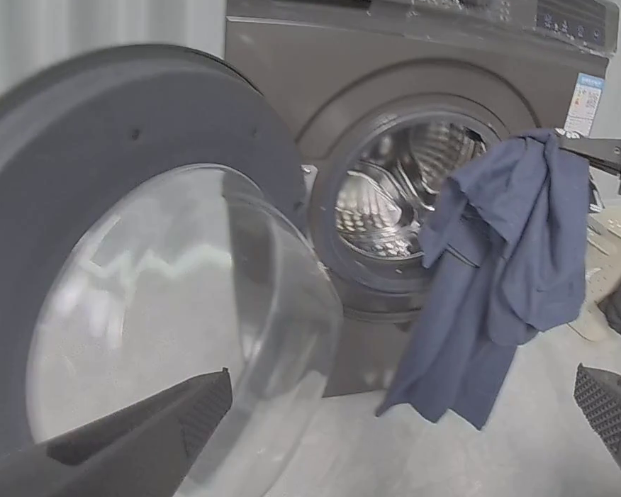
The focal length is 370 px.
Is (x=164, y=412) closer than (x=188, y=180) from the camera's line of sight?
Yes

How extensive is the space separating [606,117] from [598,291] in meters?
0.785

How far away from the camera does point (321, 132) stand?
0.470 m

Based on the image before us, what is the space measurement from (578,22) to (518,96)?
0.155 m

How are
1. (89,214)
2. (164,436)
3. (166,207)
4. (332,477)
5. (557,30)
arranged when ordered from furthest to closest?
(332,477)
(557,30)
(166,207)
(89,214)
(164,436)

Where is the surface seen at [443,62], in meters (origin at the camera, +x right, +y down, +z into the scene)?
(0.170, -0.246, 0.421)

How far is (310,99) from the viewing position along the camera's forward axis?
436 millimetres

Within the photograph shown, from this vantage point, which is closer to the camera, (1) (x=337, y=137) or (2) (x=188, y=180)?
(2) (x=188, y=180)

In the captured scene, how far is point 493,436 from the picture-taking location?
69.5 centimetres

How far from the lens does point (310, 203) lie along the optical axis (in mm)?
526

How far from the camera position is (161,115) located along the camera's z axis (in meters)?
0.222

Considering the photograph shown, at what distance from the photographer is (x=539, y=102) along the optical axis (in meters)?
0.455

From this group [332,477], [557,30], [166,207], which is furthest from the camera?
[332,477]

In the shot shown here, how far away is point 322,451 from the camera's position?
697 millimetres

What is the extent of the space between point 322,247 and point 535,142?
1.127 feet

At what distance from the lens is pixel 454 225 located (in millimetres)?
362

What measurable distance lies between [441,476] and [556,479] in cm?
24.4

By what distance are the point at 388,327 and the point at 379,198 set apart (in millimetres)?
331

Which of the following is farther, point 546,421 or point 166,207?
point 546,421

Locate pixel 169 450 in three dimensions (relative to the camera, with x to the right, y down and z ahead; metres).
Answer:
(-0.035, 0.048, 0.083)

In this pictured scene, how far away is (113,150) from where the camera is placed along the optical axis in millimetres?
200

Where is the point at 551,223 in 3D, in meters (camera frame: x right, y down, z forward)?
(0.230, -0.018, 0.303)

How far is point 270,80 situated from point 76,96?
0.287 meters
